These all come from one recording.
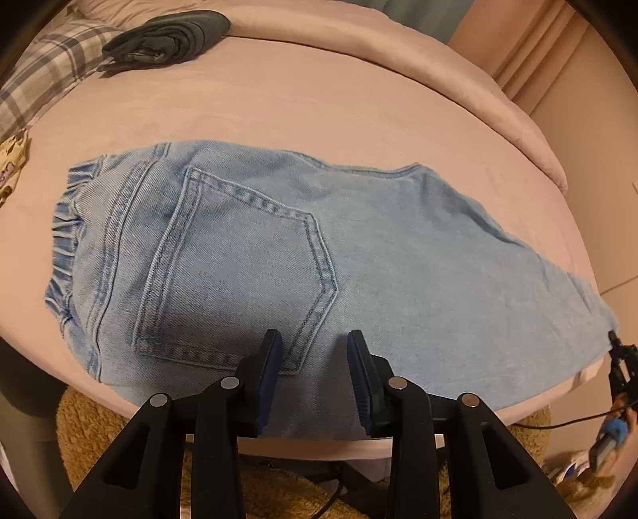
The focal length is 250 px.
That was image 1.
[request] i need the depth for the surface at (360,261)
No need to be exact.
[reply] 15 cm.
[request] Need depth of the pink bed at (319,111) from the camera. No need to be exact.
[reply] 24 cm.
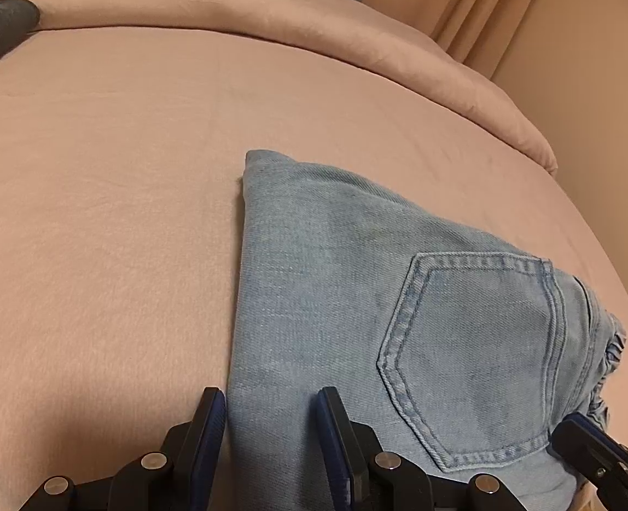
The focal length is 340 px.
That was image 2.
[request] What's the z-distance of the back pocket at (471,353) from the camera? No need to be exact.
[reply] 13 cm.
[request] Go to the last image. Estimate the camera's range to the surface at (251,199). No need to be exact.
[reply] 14 cm.
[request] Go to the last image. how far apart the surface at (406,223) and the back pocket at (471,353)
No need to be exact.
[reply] 6 cm.
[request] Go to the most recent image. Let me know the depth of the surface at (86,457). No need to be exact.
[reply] 7 cm.
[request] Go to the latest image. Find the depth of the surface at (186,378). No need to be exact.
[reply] 10 cm.
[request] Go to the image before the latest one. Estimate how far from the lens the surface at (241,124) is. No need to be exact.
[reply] 20 cm.
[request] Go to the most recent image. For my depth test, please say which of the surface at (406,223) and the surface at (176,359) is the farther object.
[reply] The surface at (406,223).
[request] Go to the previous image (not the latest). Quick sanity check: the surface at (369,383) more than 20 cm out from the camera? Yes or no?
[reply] No.
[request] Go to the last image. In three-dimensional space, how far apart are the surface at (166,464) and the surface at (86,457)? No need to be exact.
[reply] 4 cm.
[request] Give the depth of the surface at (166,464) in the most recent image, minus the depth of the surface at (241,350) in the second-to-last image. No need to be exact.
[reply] -5 cm.
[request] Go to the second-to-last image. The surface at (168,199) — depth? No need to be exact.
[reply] 11 cm.
